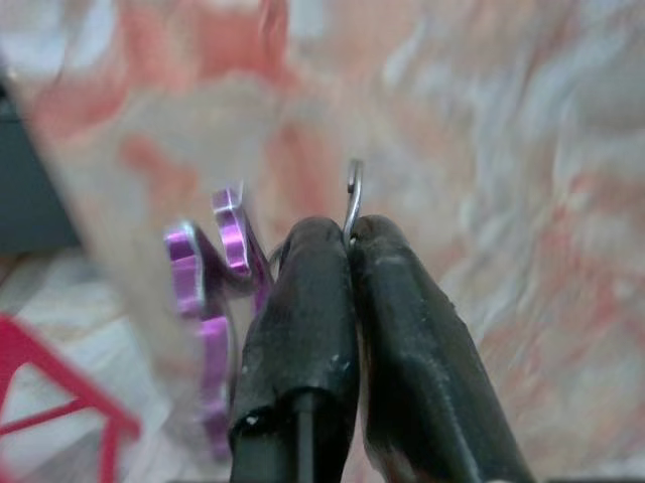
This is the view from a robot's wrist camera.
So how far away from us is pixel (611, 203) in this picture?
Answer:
28.3 centimetres.
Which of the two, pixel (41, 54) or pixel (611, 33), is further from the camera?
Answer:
Pixel (611, 33).
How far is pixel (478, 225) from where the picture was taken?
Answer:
27.7 centimetres.
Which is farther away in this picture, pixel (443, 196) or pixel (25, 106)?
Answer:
Pixel (443, 196).
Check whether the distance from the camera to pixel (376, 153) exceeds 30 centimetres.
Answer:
No.
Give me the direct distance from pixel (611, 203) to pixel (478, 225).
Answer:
9.9 centimetres.
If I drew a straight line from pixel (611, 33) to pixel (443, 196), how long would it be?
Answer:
12.2 centimetres.
